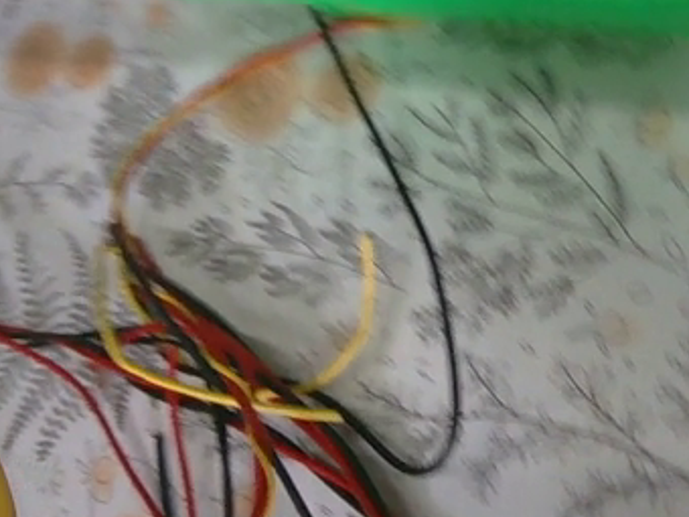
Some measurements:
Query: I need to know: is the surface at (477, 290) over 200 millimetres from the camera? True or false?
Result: true
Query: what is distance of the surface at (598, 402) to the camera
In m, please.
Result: 0.245 metres
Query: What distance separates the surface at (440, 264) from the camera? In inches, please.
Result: 11.0 inches
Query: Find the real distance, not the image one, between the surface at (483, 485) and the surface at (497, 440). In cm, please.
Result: 1.5 centimetres
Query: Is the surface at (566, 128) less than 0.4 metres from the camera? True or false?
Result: true
